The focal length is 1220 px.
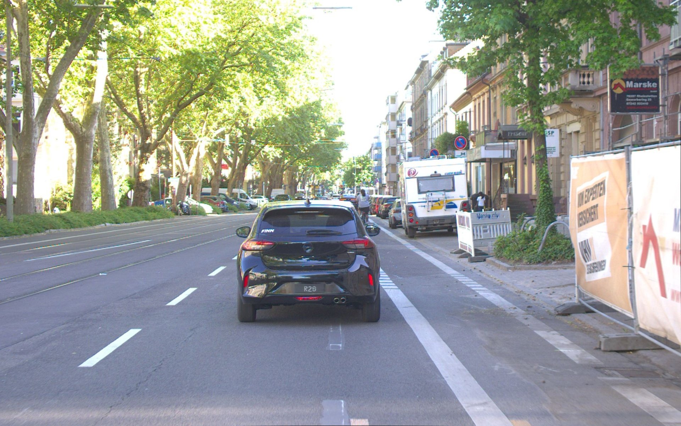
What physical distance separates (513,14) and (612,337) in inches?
447

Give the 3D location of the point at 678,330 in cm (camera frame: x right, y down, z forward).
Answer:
(302, 107, 1080)

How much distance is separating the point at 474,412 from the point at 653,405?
1432mm

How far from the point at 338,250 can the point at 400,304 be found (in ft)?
11.2

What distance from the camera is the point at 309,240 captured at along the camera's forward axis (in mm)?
13606

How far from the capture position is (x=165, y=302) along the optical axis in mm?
17444

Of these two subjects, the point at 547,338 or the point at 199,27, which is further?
the point at 199,27

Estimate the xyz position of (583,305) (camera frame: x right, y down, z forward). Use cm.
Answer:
(313, 123, 1552)

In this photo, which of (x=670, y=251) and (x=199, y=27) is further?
(x=199, y=27)

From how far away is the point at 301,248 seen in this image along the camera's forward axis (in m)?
13.6

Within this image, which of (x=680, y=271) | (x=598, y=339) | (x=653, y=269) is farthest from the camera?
(x=598, y=339)

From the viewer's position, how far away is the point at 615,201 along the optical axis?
43.1 feet

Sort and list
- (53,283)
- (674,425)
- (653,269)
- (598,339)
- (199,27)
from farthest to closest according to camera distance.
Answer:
(199,27), (53,283), (598,339), (653,269), (674,425)

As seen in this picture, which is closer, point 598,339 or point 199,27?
point 598,339

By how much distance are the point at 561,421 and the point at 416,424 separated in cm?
103

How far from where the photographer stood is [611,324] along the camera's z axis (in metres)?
14.4

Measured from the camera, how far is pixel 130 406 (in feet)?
29.1

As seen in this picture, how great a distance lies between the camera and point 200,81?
2918 inches

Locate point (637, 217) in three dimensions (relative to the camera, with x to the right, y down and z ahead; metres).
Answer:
(3.00, 0.08, 12.19)

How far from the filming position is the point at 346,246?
1383cm

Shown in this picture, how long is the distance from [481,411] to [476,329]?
5348 mm

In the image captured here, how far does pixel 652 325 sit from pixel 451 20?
15.7m

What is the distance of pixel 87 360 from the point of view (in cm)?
1129
